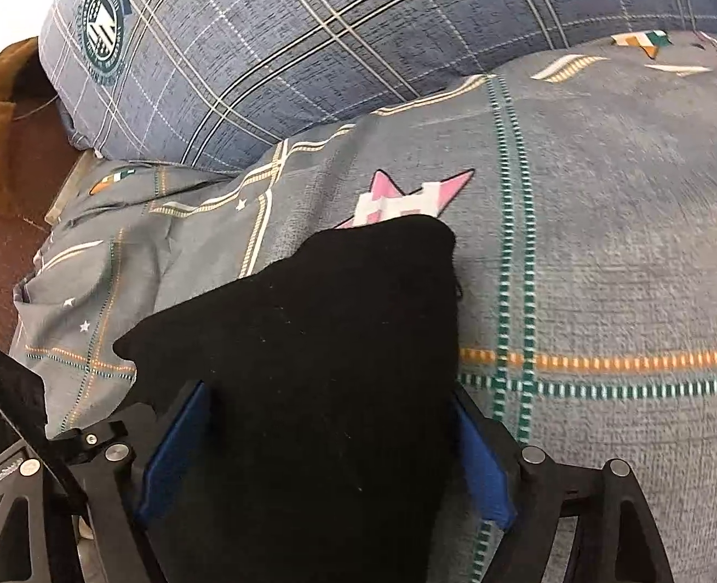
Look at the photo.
Q1. Does the spot at pixel (168, 272) sit beyond the 0.6 metres mark from the camera?
(A) Yes
(B) No
A1. B

Q2. distance from camera to the spot at pixel (44, 343)?
(A) 0.270 metres
(B) 0.779 metres
(C) 0.159 metres
(D) 0.459 metres
A2. A

Q3. Please determine how far apart the spot at pixel (44, 343) and the spot at pixel (87, 344) are.
(A) 0.044 metres
(B) 0.072 metres
A3. B

